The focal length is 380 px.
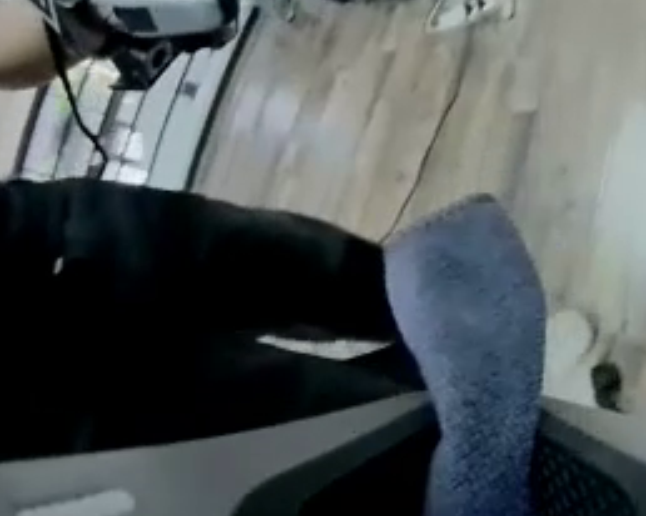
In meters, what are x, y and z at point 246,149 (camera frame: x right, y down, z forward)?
(-0.401, -0.534, 1.959)

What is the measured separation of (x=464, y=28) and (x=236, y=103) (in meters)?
1.601

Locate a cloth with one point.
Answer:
(469, 376)

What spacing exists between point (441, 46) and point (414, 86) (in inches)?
6.07

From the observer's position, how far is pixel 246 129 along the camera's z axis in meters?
2.026

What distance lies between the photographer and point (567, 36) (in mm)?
680

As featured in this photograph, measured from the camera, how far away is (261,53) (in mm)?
2142

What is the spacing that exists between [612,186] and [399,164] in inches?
24.38

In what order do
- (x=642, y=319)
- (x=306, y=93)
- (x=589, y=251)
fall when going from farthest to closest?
(x=306, y=93), (x=589, y=251), (x=642, y=319)

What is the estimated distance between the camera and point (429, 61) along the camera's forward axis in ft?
3.429

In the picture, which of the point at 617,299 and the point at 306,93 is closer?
the point at 617,299

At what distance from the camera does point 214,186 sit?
224.5cm

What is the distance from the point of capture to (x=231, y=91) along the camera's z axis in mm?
2382

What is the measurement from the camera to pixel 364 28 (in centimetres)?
136.4

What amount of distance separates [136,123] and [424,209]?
7.153ft

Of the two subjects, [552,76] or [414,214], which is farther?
[414,214]

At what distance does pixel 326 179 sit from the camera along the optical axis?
135.3 cm

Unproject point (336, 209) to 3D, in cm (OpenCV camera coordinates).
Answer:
(4.2, -16.0, 128.0)
